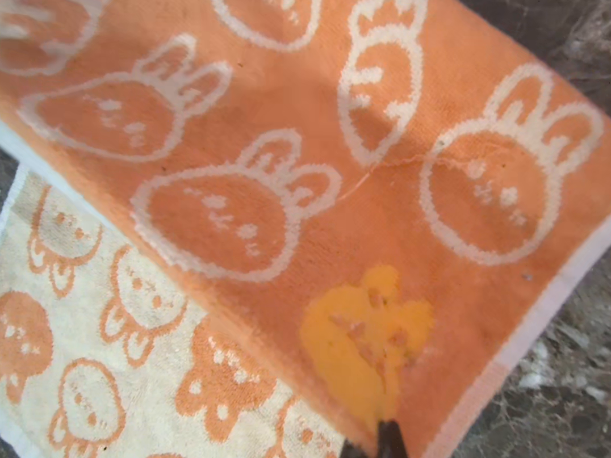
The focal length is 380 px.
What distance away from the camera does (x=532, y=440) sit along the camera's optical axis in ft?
0.477

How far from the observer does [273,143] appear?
0.149 metres

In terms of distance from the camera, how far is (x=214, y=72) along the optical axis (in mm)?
164

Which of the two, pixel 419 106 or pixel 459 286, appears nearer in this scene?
pixel 459 286

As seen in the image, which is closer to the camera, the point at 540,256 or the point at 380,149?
the point at 540,256

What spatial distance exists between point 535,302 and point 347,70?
10.7cm

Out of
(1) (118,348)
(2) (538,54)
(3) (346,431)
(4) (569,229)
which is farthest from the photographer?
(1) (118,348)

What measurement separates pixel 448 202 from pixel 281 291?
0.213ft

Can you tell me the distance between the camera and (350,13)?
0.489 feet

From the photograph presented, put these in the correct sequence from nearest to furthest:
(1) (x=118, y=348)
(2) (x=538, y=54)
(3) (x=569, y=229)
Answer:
1. (3) (x=569, y=229)
2. (2) (x=538, y=54)
3. (1) (x=118, y=348)

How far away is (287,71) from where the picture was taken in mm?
159

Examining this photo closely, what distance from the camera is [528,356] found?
14.3 cm

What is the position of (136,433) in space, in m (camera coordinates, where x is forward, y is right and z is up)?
(0.233, -0.090, -0.106)

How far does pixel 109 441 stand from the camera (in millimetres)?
241

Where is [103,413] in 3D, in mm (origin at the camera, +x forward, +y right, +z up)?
(241, -111, -98)

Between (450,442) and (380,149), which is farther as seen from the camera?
(380,149)

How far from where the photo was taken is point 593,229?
0.355 feet

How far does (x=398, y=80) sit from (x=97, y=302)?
0.648 ft

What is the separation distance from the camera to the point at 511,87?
4.77 inches

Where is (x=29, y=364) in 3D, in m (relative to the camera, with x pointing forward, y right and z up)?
(0.262, -0.161, -0.076)

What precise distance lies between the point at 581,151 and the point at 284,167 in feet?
0.334

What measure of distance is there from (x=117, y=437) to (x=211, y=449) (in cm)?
6.2

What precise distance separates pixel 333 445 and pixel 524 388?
0.091 m
